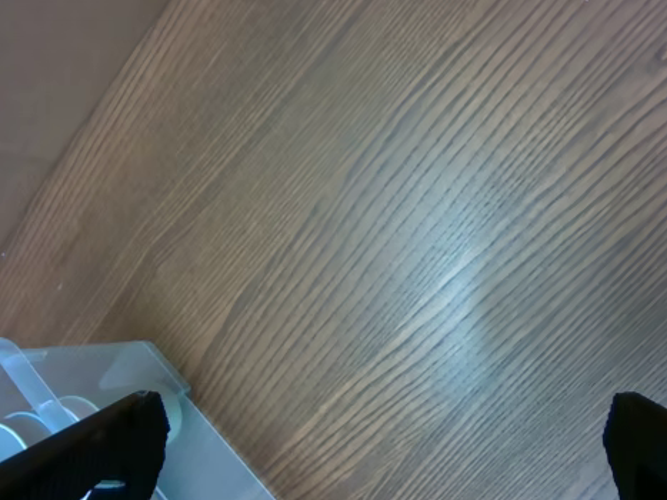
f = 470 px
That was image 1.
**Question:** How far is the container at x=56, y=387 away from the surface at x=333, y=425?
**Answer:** About 20.3 cm.

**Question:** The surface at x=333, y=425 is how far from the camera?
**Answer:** About 38.3 cm.

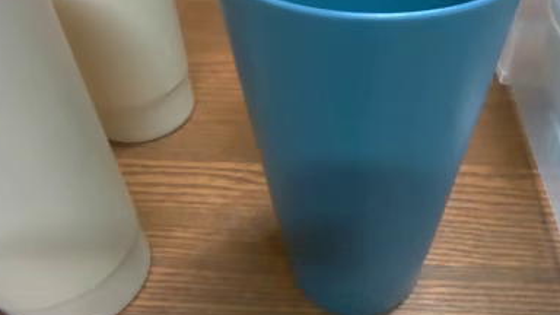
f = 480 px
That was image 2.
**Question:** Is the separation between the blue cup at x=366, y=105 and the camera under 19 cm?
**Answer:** Yes.

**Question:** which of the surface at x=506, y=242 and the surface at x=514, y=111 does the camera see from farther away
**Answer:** The surface at x=514, y=111.

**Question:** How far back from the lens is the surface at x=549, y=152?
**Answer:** About 25.9 cm.

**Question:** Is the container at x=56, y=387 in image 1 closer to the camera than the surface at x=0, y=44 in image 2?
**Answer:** No.

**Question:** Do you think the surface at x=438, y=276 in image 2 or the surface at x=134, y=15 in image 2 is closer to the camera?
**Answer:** The surface at x=438, y=276 in image 2.

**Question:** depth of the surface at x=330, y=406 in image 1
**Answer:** About 38.4 cm.

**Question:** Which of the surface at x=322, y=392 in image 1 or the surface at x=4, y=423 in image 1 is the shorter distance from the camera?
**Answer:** The surface at x=4, y=423 in image 1.

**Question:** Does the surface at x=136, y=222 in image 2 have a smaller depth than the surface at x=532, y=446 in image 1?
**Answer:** Yes.

